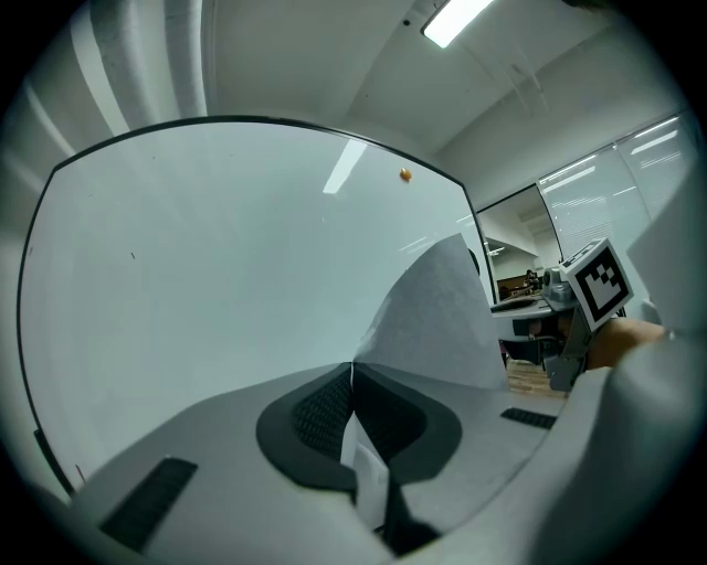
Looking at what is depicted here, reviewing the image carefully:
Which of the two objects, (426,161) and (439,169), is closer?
(439,169)

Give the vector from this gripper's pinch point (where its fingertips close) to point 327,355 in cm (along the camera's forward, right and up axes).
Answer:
(9.2, -4.1, -4.1)

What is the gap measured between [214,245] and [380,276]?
9.06 inches

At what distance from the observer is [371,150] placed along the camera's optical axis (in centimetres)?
30.4

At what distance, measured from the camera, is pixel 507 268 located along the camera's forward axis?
80.96 inches

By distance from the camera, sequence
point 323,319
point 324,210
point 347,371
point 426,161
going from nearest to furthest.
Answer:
point 347,371, point 323,319, point 324,210, point 426,161

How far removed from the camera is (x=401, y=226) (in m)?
0.296

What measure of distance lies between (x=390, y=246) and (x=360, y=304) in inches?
4.47

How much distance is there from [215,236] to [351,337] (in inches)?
8.53

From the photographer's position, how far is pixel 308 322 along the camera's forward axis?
0.199m

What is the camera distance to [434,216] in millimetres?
352

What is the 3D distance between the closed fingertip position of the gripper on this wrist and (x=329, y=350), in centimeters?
10.8

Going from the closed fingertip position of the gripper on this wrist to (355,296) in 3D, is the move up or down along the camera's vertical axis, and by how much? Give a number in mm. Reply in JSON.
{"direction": "up", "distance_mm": 34}

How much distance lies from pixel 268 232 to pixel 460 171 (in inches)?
117.32

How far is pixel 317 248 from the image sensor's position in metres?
0.220

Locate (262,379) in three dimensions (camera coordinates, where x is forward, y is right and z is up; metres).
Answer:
(0.164, -0.106, -0.113)

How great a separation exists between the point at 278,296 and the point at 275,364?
8.2cm

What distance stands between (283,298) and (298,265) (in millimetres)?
46

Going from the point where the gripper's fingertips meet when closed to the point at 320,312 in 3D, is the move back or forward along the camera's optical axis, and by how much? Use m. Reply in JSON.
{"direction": "forward", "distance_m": 0.098}

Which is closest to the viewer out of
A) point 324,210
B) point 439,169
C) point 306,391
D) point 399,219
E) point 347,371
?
point 306,391

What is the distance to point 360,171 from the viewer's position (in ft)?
0.912

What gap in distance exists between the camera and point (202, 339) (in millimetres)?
143

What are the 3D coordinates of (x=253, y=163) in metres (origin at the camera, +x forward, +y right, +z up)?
(0.195, -0.149, 0.176)

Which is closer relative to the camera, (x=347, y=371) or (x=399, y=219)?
(x=347, y=371)

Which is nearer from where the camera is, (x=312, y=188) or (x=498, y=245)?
(x=312, y=188)

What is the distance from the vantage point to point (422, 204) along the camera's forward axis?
0.340m

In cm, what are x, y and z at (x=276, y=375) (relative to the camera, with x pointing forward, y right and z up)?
(17.2, -9.1, -11.1)
